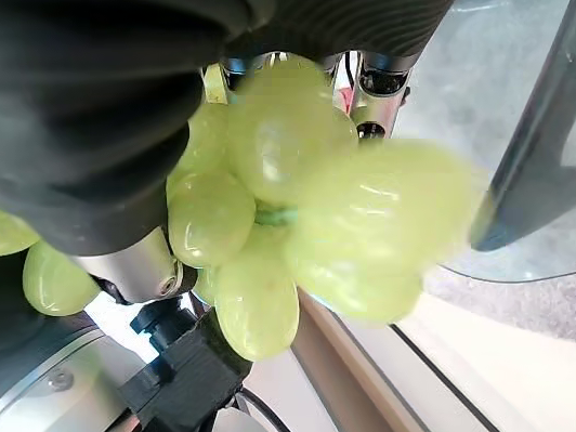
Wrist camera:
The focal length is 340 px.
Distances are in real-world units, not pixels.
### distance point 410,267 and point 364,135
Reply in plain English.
~8.2 cm

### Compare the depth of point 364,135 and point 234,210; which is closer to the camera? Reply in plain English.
Point 234,210, I think.

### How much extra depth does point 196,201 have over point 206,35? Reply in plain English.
3.2 cm, approximately.

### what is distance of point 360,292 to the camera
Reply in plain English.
Somewhere near 8.4 cm.

